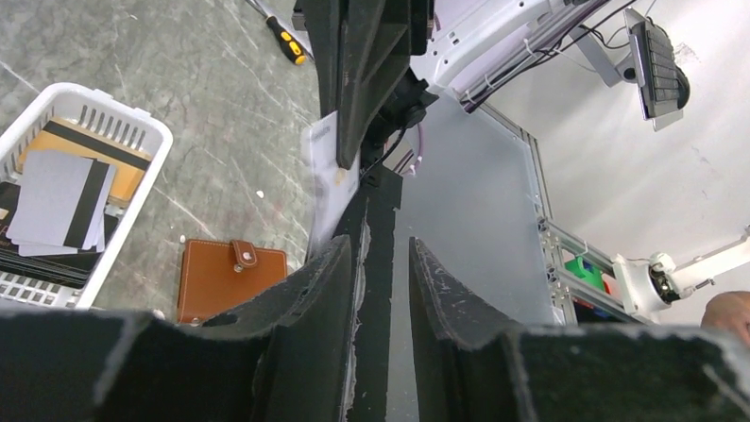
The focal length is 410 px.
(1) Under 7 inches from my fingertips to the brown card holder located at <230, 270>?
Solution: No.
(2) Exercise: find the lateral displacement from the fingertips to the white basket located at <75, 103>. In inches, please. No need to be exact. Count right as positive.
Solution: -12
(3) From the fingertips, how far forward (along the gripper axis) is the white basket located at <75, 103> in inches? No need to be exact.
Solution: 9
